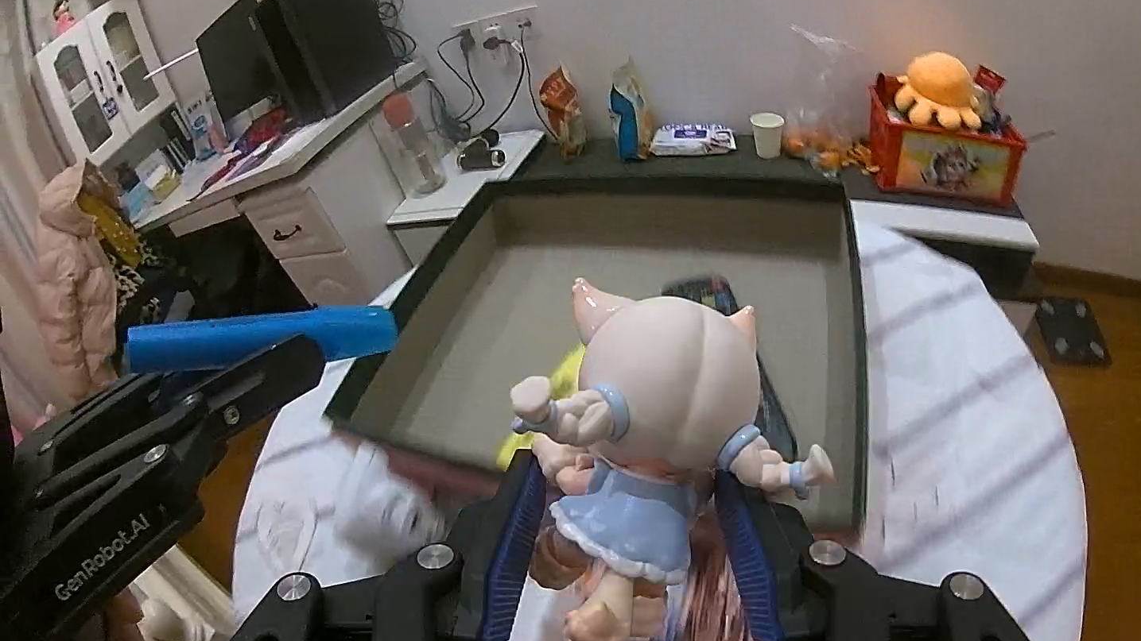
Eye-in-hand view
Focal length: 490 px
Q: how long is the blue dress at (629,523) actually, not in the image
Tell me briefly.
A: Judging from the image, the blue dress at (629,523) is about 29 millimeters long.
